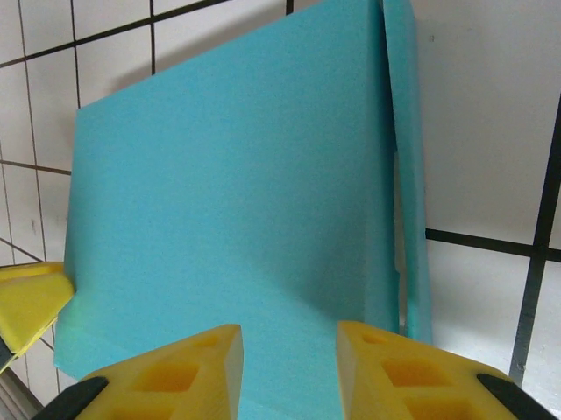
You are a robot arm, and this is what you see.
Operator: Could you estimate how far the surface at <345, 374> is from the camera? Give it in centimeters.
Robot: about 7.9 centimeters
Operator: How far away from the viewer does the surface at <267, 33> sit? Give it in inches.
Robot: about 4.7 inches
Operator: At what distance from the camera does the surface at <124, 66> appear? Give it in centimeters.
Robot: about 22.6 centimeters
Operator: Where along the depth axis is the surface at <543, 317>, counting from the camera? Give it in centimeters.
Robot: about 10.9 centimeters
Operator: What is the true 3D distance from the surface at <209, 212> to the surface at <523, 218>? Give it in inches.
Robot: about 4.2 inches
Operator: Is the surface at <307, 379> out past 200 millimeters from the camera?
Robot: no
